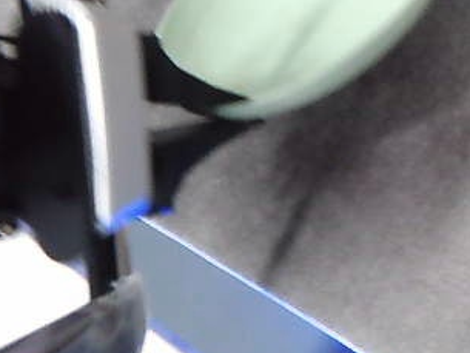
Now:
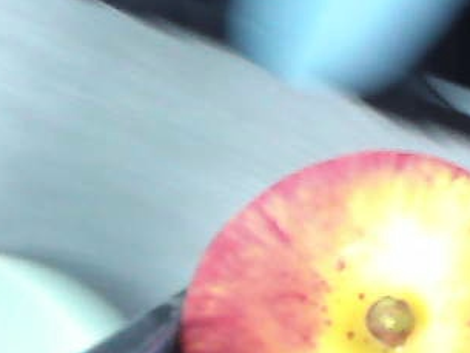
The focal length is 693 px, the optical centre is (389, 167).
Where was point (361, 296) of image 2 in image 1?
out of view
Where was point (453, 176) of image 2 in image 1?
out of view
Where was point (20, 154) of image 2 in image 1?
out of view
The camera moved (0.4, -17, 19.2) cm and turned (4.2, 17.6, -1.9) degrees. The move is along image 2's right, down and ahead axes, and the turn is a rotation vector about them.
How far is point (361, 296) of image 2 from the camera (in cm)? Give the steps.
Same point in image 1: out of view, so can't triangulate
Depth by eye ≈ 10.2 cm
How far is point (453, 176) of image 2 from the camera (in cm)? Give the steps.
Same point in image 1: out of view, so can't triangulate
Depth by eye ≈ 11.4 cm
